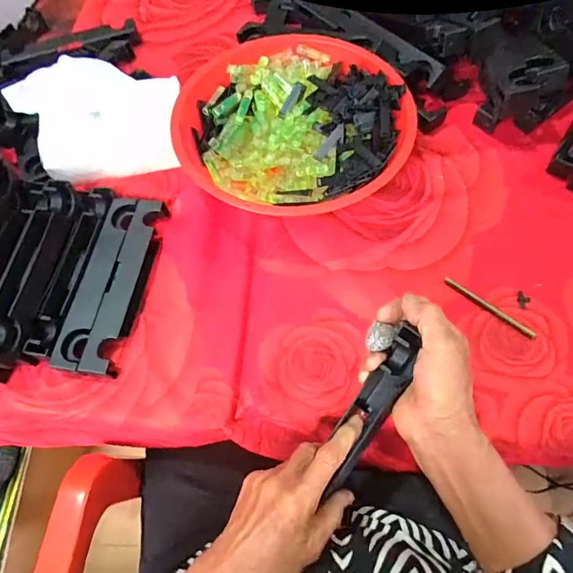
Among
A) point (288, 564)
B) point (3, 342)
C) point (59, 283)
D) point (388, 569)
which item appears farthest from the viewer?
point (59, 283)

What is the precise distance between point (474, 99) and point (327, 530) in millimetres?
527

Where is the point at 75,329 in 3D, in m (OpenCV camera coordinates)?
(-0.205, 0.042, 0.415)

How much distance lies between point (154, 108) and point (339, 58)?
0.731 feet

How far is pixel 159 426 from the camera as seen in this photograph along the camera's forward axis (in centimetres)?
39.4

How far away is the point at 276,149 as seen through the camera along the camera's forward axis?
0.48m

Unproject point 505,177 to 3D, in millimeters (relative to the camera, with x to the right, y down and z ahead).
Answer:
(251, -124, 487)

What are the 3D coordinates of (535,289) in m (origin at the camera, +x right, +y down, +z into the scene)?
(0.251, 0.003, 0.431)

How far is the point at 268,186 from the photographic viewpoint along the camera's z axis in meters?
0.47

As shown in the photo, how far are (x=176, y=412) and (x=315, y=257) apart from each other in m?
0.20

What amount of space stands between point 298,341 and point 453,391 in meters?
0.17

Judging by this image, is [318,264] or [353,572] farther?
[318,264]

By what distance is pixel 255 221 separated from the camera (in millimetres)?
469

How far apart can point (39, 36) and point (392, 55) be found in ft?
1.78

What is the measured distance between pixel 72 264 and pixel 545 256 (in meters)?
0.50

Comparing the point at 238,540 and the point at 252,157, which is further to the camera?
the point at 252,157

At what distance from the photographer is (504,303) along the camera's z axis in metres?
0.42

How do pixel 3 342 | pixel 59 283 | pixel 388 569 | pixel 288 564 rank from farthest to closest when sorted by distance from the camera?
pixel 59 283
pixel 3 342
pixel 388 569
pixel 288 564

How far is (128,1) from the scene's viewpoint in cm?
69.0

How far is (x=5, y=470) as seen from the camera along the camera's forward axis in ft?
2.67

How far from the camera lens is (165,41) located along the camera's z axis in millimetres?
653

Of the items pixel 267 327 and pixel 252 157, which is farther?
pixel 252 157

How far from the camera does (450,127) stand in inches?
20.60
